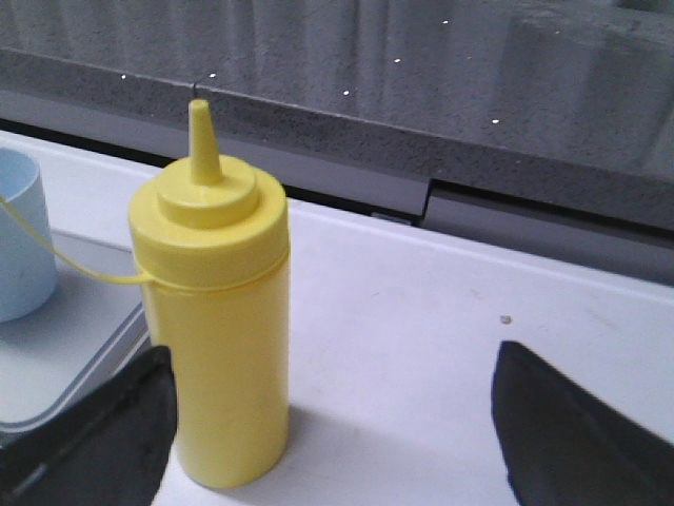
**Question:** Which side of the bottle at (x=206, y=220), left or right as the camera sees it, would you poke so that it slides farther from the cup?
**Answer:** Left

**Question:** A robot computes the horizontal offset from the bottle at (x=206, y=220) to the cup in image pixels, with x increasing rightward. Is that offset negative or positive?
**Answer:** Negative

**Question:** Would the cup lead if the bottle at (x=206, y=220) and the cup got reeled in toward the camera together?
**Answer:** No

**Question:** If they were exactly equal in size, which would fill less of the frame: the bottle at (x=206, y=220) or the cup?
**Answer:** The cup

